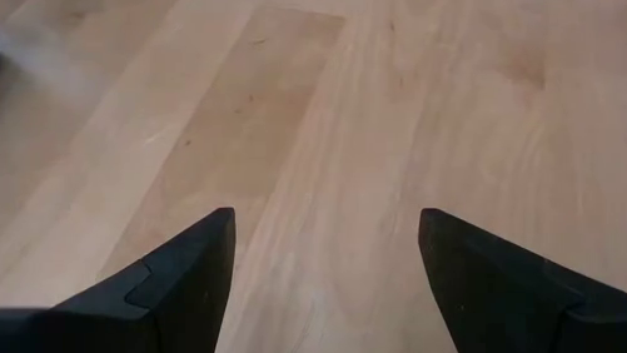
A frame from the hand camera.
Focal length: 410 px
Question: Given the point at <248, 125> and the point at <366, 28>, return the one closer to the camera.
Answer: From the camera's viewpoint, the closer of the point at <248, 125> and the point at <366, 28> is the point at <248, 125>.

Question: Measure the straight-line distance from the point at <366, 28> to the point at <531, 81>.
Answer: The point at <531, 81> lies at a distance from the point at <366, 28> of about 3.1 in.

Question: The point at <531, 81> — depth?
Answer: From where the picture was taken, the point at <531, 81> is about 7.0 in away.

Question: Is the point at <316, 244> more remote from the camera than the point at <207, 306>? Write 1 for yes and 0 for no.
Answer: 1

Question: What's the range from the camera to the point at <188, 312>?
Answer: The point at <188, 312> is at a depth of 2.9 in.

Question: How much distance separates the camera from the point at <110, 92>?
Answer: The range from the camera to the point at <110, 92> is 7.3 in.

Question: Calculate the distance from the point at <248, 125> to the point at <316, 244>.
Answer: The straight-line distance between the point at <248, 125> and the point at <316, 244> is 2.4 in.

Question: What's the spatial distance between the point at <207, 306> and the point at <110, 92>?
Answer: The real-world distance between the point at <207, 306> and the point at <110, 92> is approximately 5.6 in.

